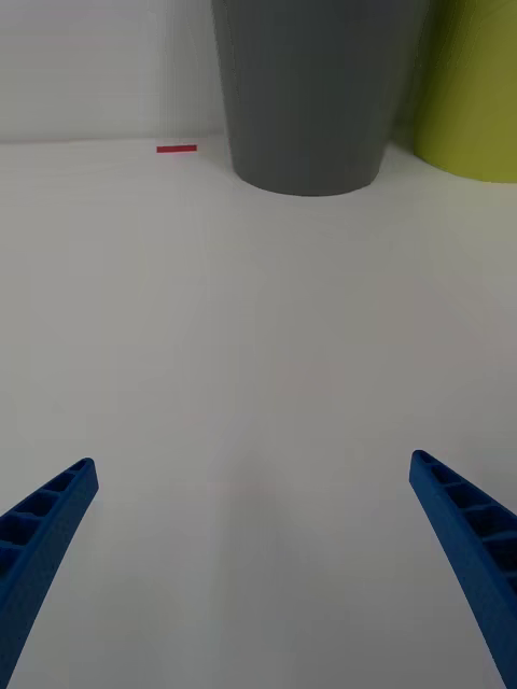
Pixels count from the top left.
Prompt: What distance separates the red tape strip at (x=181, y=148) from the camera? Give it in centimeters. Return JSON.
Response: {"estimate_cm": 48.0}

